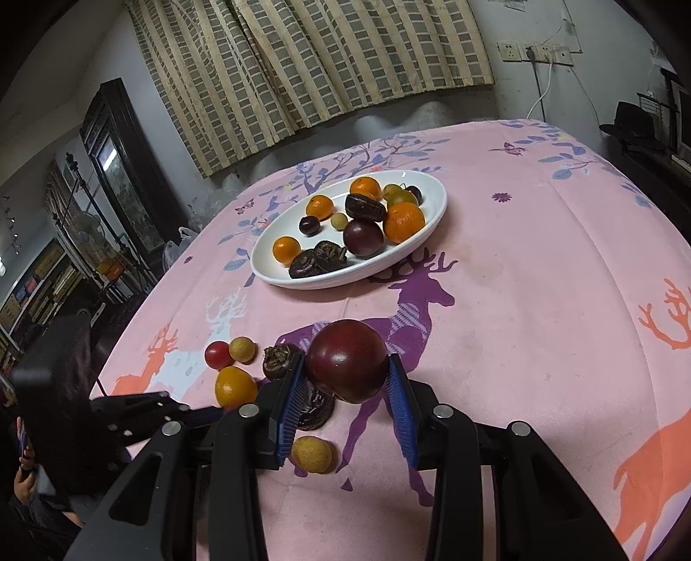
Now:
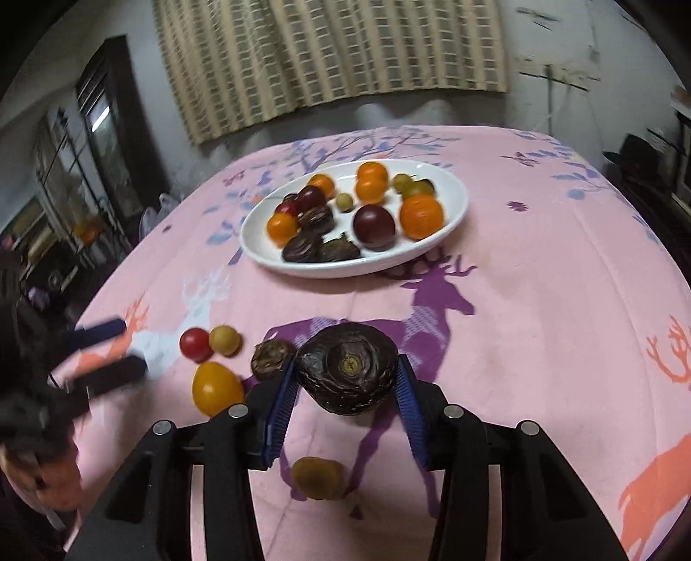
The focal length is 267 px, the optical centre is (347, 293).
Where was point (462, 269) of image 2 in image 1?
[445, 264]
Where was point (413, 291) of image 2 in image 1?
[399, 291]
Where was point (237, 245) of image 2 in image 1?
[250, 268]
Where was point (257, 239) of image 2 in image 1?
[266, 261]
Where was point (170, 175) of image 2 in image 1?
[186, 208]
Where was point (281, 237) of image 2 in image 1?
[287, 256]
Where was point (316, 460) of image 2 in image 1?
[313, 439]
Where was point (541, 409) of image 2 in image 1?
[519, 386]
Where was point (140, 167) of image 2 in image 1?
[156, 203]
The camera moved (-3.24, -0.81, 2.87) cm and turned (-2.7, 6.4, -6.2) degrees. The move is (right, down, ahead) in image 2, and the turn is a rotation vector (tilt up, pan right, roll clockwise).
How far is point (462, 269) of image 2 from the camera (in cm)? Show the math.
In image 1: (445, 264)
Lens distortion: too large to triangulate
Estimated depth: about 21.3 cm
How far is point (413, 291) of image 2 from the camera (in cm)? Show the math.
In image 1: (399, 291)
Lens distortion: small
With the camera's turn undone = (399, 291) rotated by (2.7, -6.4, 6.2) degrees = (369, 282)
Shift in x = 369 - 413 = -44 px
Pixels from centre = 369 - 347 = 22 px
Depth = (focal length * move right - pixels from centre * move ahead) / shift = (267 * (-3.24) - 22 * 2.87) / (-44) = (-865.08 - 63.14) / (-44) = -928.22 / (-44) = 21.1 cm
